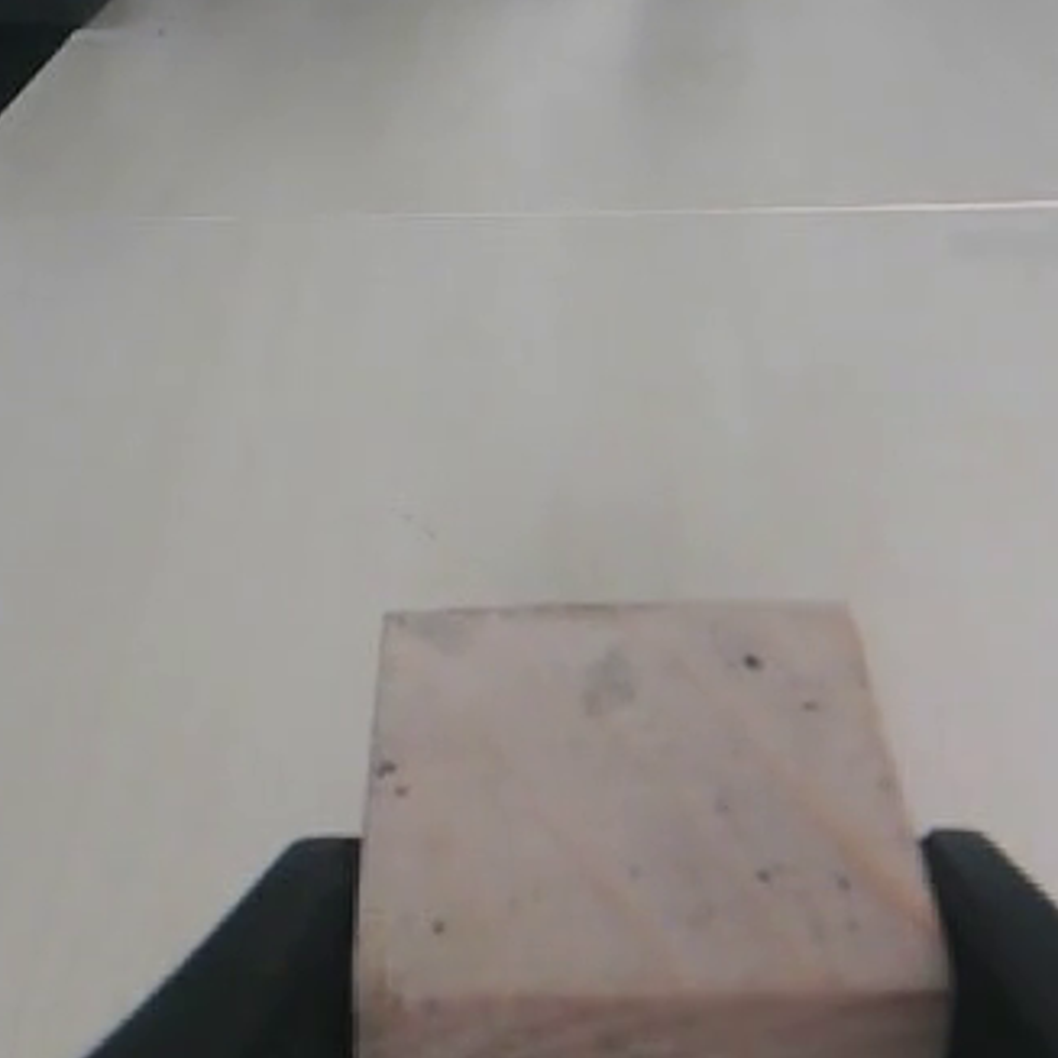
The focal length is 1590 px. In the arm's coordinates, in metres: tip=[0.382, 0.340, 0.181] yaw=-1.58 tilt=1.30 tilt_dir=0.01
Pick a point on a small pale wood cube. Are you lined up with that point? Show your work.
Small pale wood cube: at (658, 969)
Going straight down, the gripper lands at: (639, 958)
Gap right in the image ≈ 0.002 m
Gap up in the image ≈ -0.018 m
Image right, in the arm's axes = (cos(yaw), sin(yaw)) = (cos(-1.58), sin(-1.58)) = (-0.009, -1.000)
Image up, in the arm's axes = (-sin(yaw), cos(yaw)) = (1.000, -0.009)
Move = gap right · image right + gap up · image up = 0.002 · (-0.009, -1.000) + (-0.018) · (1.000, -0.009) = (-0.018, -0.002) m
New position = tip + move = (0.382, 0.340) + (-0.018, -0.002) = (0.364, 0.338) m
Length of the move = √((-0.018)² + (-0.002)²) = 0.018 m
Lined up (within 0.02 m)? 0.018 < 0.02, so yes
